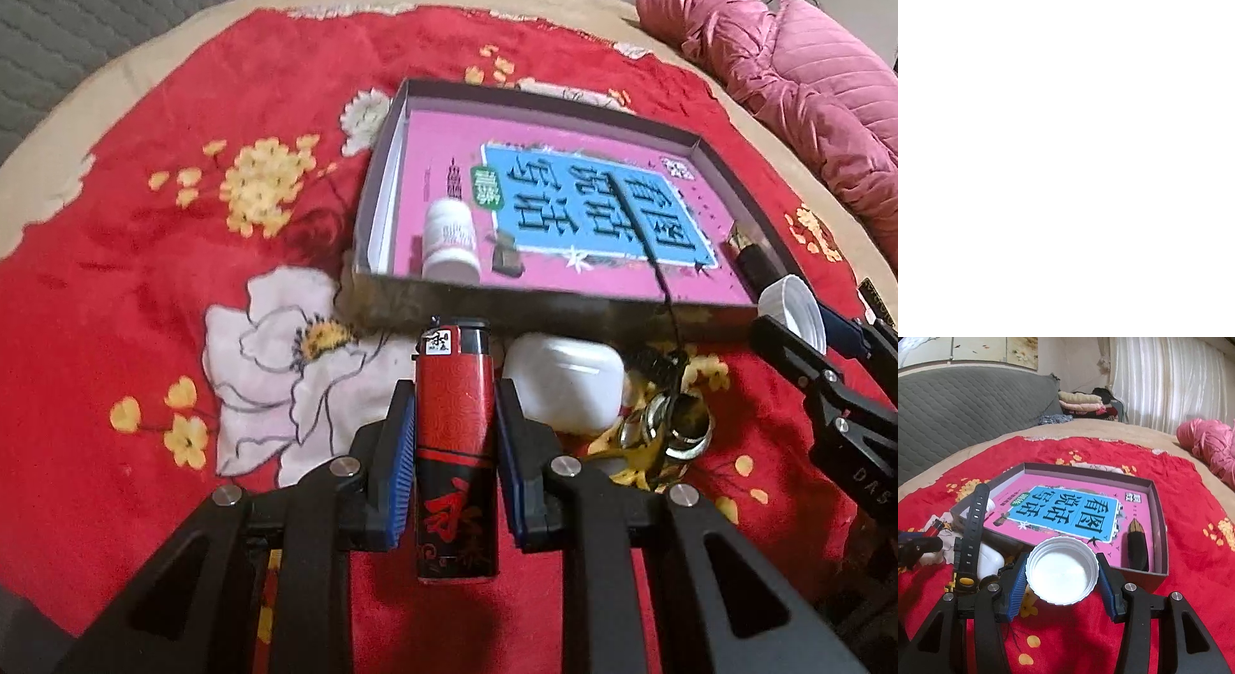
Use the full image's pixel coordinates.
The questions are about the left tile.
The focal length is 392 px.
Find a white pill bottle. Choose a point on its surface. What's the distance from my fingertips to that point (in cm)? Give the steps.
Where the fingertips would meet: pixel (456, 393), depth ≈ 13.1 cm
White pill bottle: pixel (452, 241), depth ≈ 17.6 cm
Forward = object depth - fingertip depth = 17.6 - 13.1 = 4.5 cm
Right of the fingertips ≈ -0.2 cm
Down from the fingertips ≈ -5.8 cm
Distance = sqrt(forward^2 + right^2 + down^2) = sqrt(4.5^2 + (-0.2)^2 + (-5.8)^2) = 7.3 cm
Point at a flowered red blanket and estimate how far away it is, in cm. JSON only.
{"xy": [142, 259], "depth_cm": 17.3}
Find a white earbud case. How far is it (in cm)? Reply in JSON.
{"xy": [563, 377], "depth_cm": 16.6}
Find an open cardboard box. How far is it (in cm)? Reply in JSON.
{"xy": [526, 307], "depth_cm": 16.8}
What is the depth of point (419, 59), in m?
0.365
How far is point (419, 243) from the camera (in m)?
0.211
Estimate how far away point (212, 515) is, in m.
0.057
